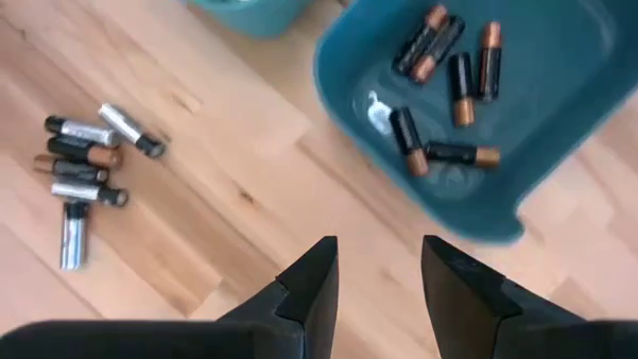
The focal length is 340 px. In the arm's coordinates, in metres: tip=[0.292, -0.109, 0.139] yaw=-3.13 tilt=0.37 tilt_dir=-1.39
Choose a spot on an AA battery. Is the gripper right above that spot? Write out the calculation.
AA battery: at (121, 122)
Where the gripper would land: (371, 221)
Gap right in the image ≈ -0.179 m
Gap up in the image ≈ 0.070 m
Image right, in the arm's axes = (cos(yaw), sin(yaw)) = (cos(-3.13), sin(-3.13)) = (-1.000, -0.012)
Image up, in the arm's axes = (-sin(yaw), cos(yaw)) = (0.012, -1.000)
Move = gap right × image right + gap up × image up = -0.179 × (-1.000, -0.012) + 0.070 × (0.012, -1.000) = (0.180, -0.068) m
Target = tip + move = (0.292, -0.109) + (0.180, -0.068) = (0.472, -0.177) m
Distance to move = √(0.180² + (-0.068)²) = 0.192 m
Lined up (within 0.02 m)? 0.192 ≥ 0.02, so no
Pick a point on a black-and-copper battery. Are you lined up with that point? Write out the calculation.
Black-and-copper battery: at (401, 121)
Where the gripper would land: (371, 221)
Gap right in the image ≈ 0.021 m
Gap up in the image ≈ 0.071 m
Image right, in the arm's axes = (cos(yaw), sin(yaw)) = (cos(-3.13), sin(-3.13)) = (-1.000, -0.012)
Image up, in the arm's axes = (-sin(yaw), cos(yaw)) = (0.012, -1.000)
Move = gap right × image right + gap up × image up = 0.021 × (-1.000, -0.012) + 0.071 × (0.012, -1.000) = (-0.020, -0.071) m
Target = tip + move = (0.292, -0.109) + (-0.020, -0.071) = (0.272, -0.180) m
Distance to move = √((-0.020)² + (-0.071)²) = 0.074 m
Lined up (within 0.02 m)? 0.074 ≥ 0.02, so no
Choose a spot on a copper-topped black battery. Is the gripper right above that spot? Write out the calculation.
Copper-topped black battery: at (492, 37)
Where the gripper would land: (371, 221)
Gap right in the image ≈ 0.081 m
Gap up in the image ≈ 0.127 m
Image right, in the arm's axes = (cos(yaw), sin(yaw)) = (cos(-3.13), sin(-3.13)) = (-1.000, -0.012)
Image up, in the arm's axes = (-sin(yaw), cos(yaw)) = (0.012, -1.000)
Move = gap right × image right + gap up × image up = 0.081 × (-1.000, -0.012) + 0.127 × (0.012, -1.000) = (-0.079, -0.128) m
Target = tip + move = (0.292, -0.109) + (-0.079, -0.128) = (0.213, -0.237) m
Distance to move = √((-0.079)² + (-0.128)²) = 0.150 m
Lined up (within 0.02 m)? 0.150 ≥ 0.02, so no
